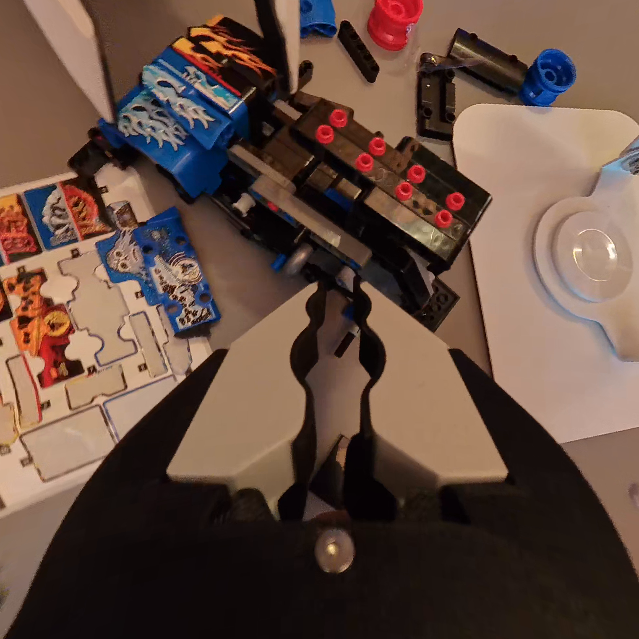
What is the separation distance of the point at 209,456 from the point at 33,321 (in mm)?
153

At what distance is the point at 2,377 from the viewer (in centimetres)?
16.3

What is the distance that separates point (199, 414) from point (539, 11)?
1.204ft

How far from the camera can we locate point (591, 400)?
8.11 inches

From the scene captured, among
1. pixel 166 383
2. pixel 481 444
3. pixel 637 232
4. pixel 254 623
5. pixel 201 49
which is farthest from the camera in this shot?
pixel 637 232

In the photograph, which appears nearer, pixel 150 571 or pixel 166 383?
pixel 150 571

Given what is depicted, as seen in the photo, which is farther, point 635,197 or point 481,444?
point 635,197

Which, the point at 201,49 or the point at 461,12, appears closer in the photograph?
the point at 201,49

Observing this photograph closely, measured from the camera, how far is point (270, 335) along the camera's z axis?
0.330 feet

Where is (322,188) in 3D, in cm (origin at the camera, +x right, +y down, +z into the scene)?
(0.1, -4.8, 12.3)

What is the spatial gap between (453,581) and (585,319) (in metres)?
0.233

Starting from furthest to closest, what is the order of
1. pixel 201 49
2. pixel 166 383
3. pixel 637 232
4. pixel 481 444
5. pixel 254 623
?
1. pixel 637 232
2. pixel 166 383
3. pixel 201 49
4. pixel 481 444
5. pixel 254 623

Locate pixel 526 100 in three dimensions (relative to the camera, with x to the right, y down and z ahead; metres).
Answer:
(0.149, -0.156, 0.232)

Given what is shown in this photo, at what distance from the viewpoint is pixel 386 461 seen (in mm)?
70

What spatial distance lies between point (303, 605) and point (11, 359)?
184 millimetres

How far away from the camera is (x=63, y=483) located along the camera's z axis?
16.0cm

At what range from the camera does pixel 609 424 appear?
0.205 metres

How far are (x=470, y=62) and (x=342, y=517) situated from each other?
0.945 feet

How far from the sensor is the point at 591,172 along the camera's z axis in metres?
0.231

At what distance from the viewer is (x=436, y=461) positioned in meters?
0.065

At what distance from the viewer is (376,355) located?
0.319 feet

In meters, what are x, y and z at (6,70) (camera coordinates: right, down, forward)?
(-0.159, -0.127, 0.182)
